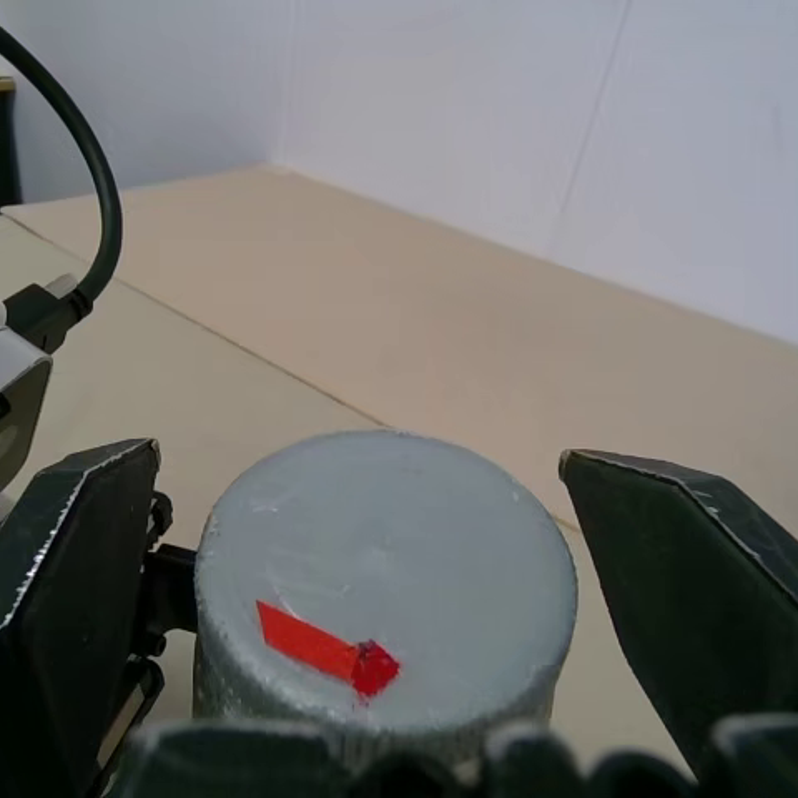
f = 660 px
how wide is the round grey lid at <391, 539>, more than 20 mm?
yes
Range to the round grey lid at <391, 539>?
The camera is 0.084 m from the round grey lid at <391, 539>.
